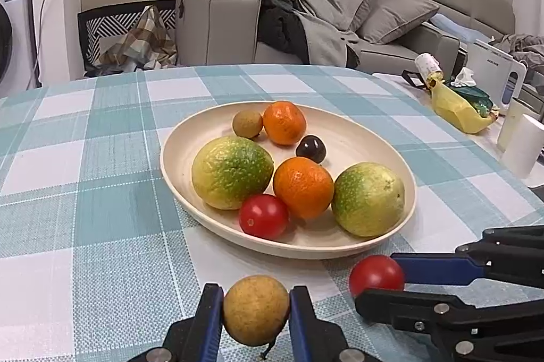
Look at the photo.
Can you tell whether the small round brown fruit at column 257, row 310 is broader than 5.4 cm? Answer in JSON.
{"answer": false}
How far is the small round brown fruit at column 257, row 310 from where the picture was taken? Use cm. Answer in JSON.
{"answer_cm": 10.7}
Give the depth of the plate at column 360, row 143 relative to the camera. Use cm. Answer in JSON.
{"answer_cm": 29.5}
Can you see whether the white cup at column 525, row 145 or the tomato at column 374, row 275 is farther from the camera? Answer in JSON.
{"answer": "white cup"}
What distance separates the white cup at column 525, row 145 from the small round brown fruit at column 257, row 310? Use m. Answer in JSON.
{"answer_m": 0.701}
